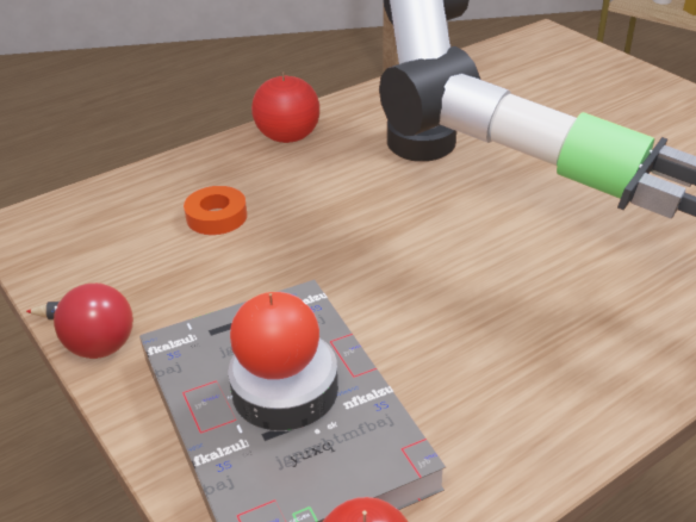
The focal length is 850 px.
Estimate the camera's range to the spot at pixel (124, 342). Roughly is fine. 75 cm.
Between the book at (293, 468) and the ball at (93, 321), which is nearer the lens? The book.
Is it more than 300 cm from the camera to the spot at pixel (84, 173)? No.
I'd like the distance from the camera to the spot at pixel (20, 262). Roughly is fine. 88 cm.
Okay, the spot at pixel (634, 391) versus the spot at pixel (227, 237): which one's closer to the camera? The spot at pixel (634, 391).
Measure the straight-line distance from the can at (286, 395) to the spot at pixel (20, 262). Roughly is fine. 39 cm.
